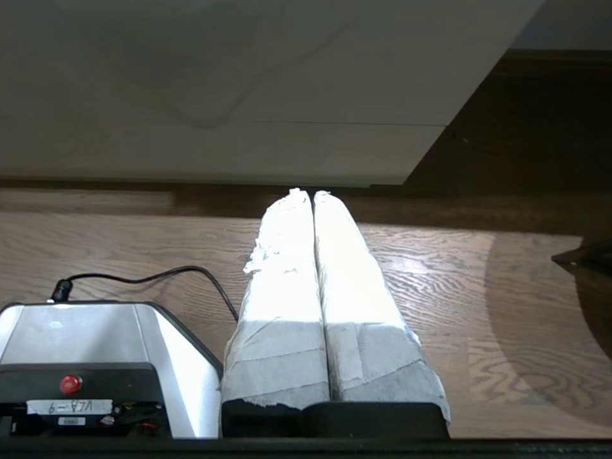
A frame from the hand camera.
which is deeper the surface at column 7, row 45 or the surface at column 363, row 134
surface at column 363, row 134
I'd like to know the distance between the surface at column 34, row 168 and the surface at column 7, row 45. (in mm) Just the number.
414
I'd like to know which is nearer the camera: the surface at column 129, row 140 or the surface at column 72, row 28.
surface at column 72, row 28
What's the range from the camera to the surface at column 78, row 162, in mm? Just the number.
787
